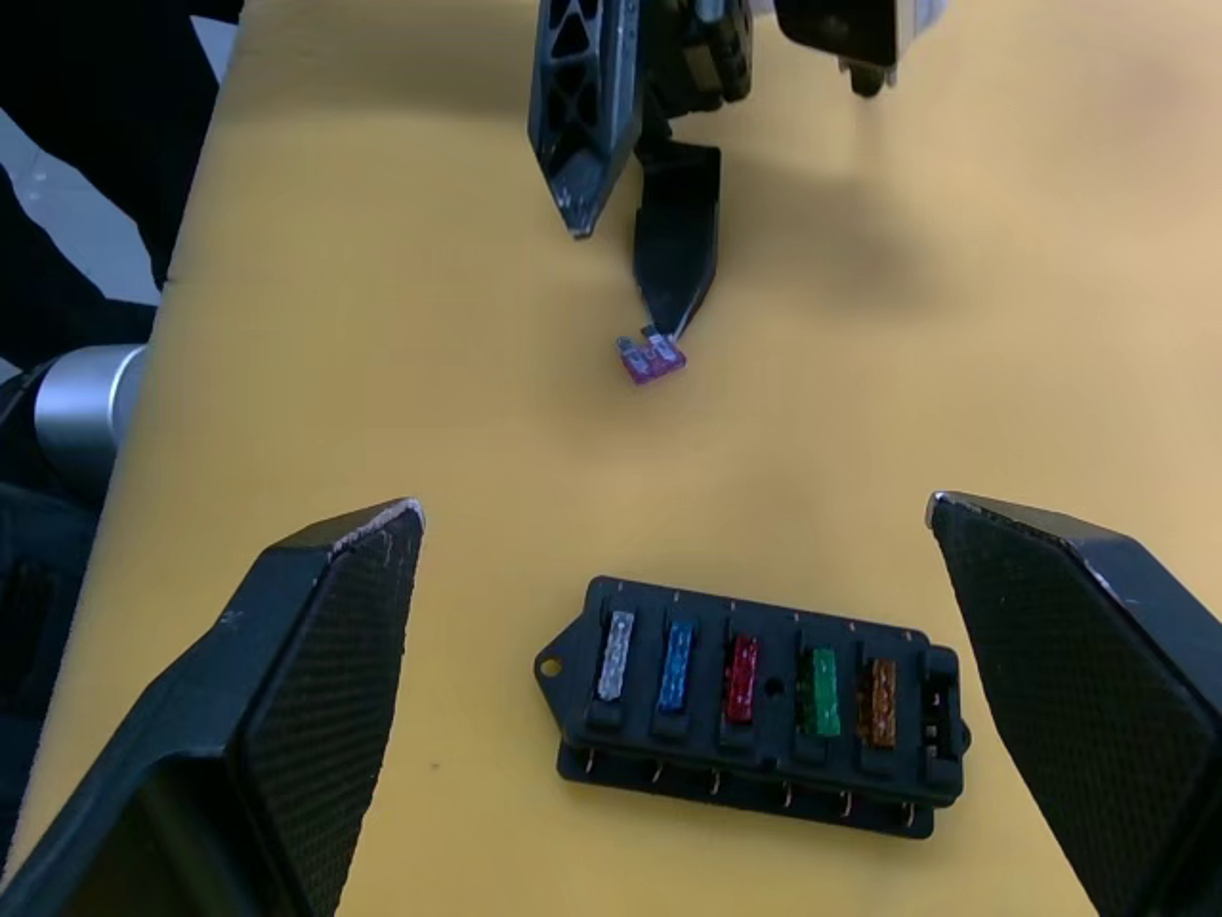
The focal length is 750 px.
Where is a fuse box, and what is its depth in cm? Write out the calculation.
Location: (690, 696)
Opposite edges: (735, 807), (769, 606)
Span in pixels = sqrt((769 - 735)^2 + (807 - 606)^2) = 204 px
Actual span ≈ 4.8 cm
Depth = focal length * actual span / span in pixels = 750 * 4.8 / 204 = 17.6 cm
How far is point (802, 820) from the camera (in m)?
0.189
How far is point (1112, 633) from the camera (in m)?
0.066
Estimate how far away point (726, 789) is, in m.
0.177
